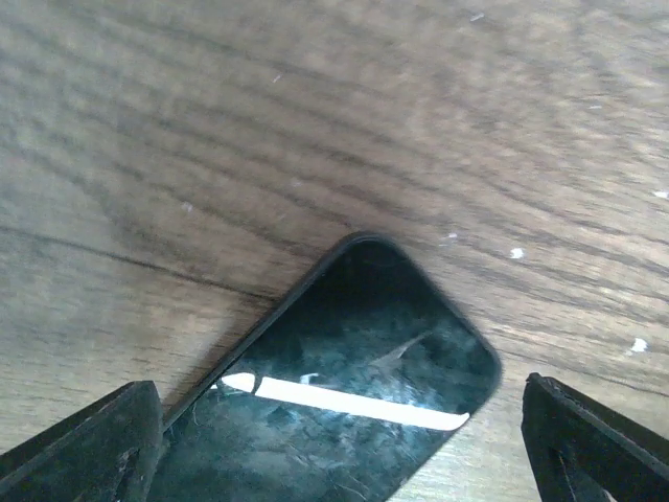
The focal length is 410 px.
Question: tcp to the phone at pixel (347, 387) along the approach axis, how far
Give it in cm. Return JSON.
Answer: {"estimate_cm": 2.5}

